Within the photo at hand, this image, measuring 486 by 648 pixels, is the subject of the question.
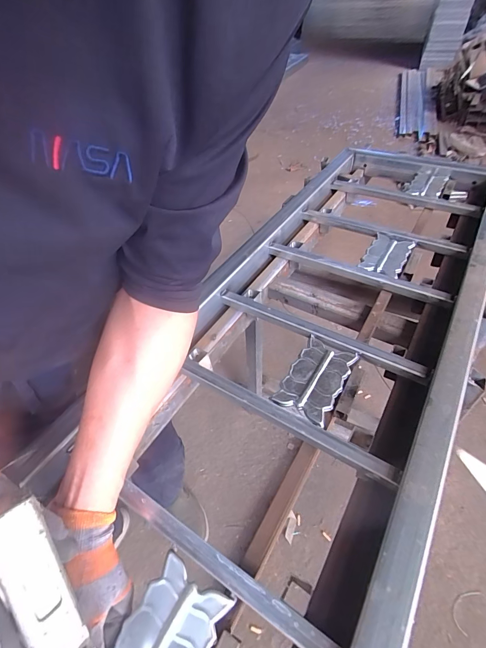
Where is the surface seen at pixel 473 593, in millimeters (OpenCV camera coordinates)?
(700, 818, 998)

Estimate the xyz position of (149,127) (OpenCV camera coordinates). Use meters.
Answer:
(-0.053, -0.111, 0.187)

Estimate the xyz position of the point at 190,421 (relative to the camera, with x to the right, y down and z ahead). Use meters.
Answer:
(-0.218, 0.401, 1.358)

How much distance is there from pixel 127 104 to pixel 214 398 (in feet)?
4.50

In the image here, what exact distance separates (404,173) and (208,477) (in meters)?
1.20

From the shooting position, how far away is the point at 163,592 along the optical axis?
12.73 inches

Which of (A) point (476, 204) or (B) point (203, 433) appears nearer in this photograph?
(A) point (476, 204)

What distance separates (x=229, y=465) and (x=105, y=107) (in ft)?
4.12

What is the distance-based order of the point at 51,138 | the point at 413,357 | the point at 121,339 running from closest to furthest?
1. the point at 51,138
2. the point at 121,339
3. the point at 413,357

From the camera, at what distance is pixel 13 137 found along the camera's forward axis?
167mm

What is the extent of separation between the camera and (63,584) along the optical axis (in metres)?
0.23

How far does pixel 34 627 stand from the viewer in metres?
0.21

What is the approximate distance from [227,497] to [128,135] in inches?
47.94

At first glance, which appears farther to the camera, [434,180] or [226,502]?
[226,502]

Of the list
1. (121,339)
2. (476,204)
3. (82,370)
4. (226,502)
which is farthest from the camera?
(226,502)

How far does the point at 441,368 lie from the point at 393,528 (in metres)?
0.23

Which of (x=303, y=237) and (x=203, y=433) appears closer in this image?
(x=303, y=237)

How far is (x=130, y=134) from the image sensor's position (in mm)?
188

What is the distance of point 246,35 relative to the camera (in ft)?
0.56

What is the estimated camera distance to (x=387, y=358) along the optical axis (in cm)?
49.9

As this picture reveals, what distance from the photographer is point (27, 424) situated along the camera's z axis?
47.2cm

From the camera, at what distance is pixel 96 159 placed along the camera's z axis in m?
0.19

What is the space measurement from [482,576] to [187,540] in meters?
1.18
